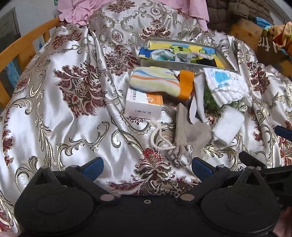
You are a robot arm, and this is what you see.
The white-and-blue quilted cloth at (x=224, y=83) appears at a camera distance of 0.273 m.
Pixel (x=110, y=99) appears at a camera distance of 0.300 m.
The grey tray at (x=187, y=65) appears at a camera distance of 0.414 m.
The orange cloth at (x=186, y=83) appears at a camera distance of 0.332 m.
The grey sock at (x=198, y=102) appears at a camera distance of 0.300 m.
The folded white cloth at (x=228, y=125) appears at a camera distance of 0.256 m.
